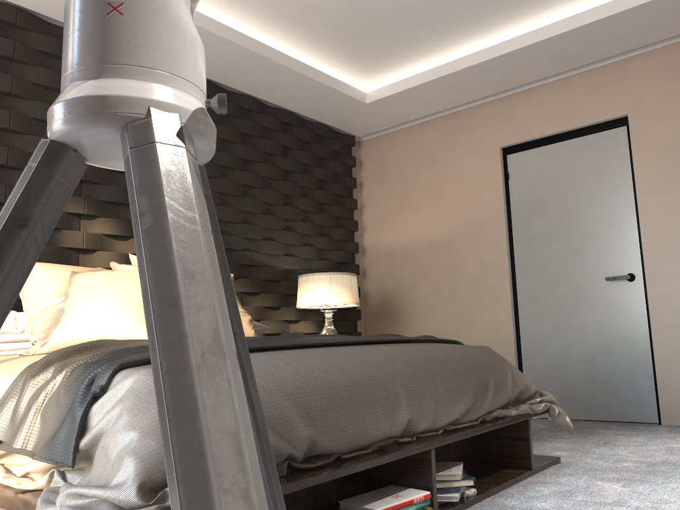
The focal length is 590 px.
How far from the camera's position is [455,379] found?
2.24 m

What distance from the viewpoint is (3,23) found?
3376 mm

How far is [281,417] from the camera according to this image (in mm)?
1571

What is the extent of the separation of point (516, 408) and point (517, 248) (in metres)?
2.15

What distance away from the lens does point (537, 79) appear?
4290 mm

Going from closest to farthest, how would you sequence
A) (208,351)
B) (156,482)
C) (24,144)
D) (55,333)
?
1. (208,351)
2. (156,482)
3. (55,333)
4. (24,144)

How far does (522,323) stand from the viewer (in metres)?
4.37

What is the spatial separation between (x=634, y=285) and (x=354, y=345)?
2512 mm

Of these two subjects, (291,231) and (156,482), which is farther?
(291,231)

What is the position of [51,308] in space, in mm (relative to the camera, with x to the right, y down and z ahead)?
(-1236, 229, 2699)

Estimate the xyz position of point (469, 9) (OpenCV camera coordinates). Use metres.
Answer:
(0.83, -1.57, 3.69)

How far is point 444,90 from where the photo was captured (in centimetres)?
449

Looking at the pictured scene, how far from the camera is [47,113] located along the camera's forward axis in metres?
0.38

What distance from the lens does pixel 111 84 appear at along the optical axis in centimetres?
37

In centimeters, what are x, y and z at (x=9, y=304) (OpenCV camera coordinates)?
(-21, 3, 40)

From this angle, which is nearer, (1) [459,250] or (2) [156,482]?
(2) [156,482]

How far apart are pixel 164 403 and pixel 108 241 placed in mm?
3608

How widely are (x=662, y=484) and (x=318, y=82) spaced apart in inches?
132

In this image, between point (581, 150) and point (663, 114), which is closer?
point (663, 114)

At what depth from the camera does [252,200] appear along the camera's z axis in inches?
176

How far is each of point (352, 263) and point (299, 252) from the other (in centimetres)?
65

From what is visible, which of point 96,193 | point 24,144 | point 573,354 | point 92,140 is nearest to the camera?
point 92,140

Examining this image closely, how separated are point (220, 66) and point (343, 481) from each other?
3024 millimetres
